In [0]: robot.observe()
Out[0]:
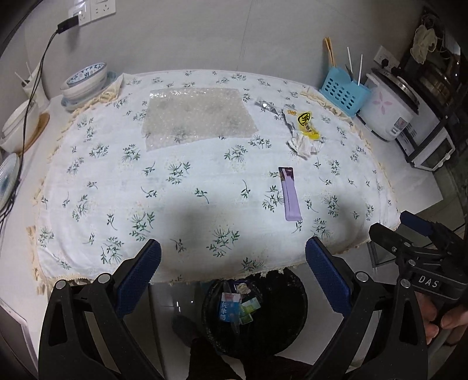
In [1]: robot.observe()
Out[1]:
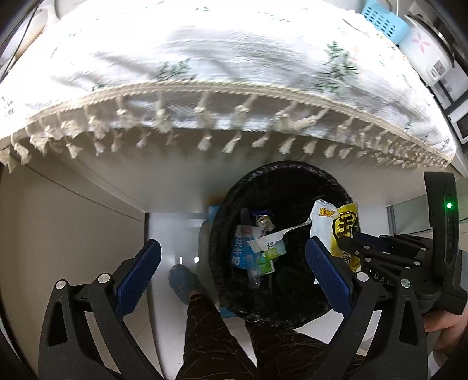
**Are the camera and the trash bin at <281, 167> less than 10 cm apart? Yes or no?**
no

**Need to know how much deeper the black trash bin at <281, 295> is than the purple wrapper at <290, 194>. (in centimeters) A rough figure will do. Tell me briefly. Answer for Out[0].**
Estimated 20 cm.

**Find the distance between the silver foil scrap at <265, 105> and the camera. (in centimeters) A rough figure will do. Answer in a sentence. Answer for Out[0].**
Its depth is about 41 cm.

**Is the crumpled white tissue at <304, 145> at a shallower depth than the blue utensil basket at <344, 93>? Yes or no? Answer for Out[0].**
yes

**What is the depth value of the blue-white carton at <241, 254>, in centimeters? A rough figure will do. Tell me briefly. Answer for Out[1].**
Estimated at 42 cm.

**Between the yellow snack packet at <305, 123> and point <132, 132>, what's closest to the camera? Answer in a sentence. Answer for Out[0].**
Point <132, 132> is closest.

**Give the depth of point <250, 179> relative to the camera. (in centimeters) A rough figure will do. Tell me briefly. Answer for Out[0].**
Estimated at 29 cm.

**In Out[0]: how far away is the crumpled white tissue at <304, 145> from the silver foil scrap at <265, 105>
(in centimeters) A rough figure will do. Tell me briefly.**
16 cm

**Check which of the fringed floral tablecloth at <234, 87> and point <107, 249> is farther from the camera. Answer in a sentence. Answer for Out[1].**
The farther one is point <107, 249>.

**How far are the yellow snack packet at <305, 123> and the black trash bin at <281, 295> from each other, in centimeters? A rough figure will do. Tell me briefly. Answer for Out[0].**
Roughly 51 cm.

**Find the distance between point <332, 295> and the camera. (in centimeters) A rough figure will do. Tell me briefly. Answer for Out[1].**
Somewhere near 7 cm.

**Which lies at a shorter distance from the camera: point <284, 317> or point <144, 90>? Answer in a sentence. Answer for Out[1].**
That's point <144, 90>.

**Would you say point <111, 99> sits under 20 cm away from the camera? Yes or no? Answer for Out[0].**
no

